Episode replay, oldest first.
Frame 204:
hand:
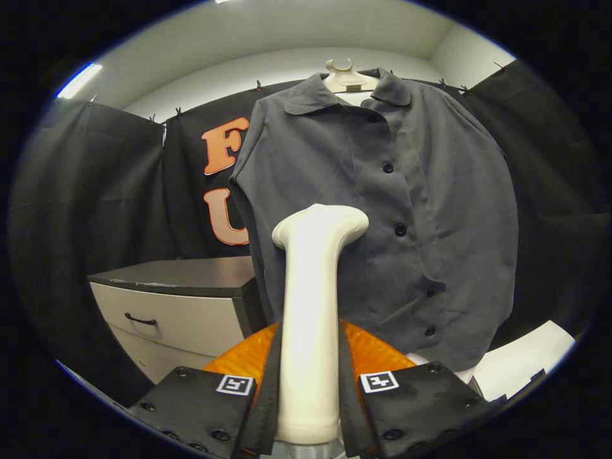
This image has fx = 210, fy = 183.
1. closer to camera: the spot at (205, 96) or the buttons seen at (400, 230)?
buttons seen at (400, 230)
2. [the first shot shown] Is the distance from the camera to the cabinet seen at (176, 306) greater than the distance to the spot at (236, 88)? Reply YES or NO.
NO
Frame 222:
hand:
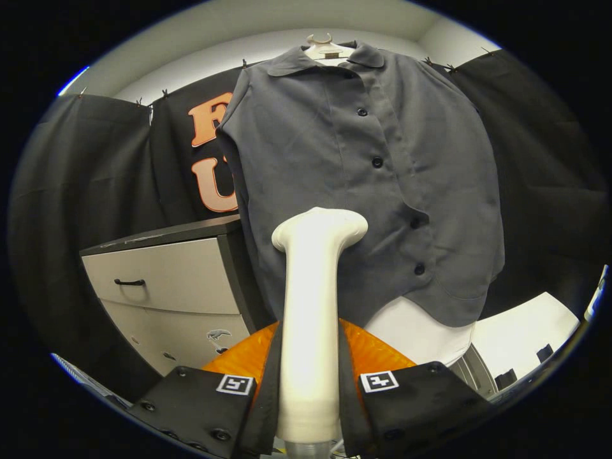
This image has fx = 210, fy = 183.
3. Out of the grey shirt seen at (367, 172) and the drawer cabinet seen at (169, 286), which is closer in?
grey shirt
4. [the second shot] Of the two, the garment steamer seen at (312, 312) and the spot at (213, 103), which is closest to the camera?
garment steamer seen at (312, 312)
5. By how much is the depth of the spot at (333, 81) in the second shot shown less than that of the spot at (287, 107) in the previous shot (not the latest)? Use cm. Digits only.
4.2
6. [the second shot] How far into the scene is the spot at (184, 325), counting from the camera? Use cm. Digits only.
34.2
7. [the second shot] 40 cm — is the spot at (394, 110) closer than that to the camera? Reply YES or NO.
YES
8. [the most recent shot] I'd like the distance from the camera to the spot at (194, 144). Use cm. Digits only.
91.0
